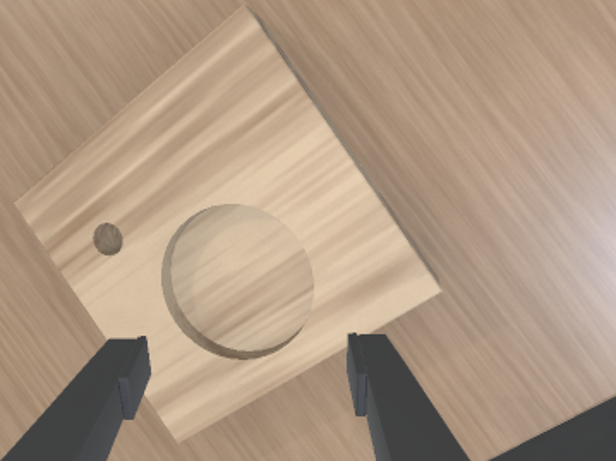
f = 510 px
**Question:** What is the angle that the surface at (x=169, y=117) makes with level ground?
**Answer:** 0 deg.

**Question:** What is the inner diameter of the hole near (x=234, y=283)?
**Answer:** 0.05 m.

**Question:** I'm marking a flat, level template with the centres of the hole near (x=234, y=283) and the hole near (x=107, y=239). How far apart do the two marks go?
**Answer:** 0.04 m.

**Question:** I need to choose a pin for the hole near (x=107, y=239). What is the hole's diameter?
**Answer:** 0.01 m.

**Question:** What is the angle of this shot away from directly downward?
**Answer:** 13 deg.

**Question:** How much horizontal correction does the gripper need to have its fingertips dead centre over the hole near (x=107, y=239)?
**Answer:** 0.06 m.

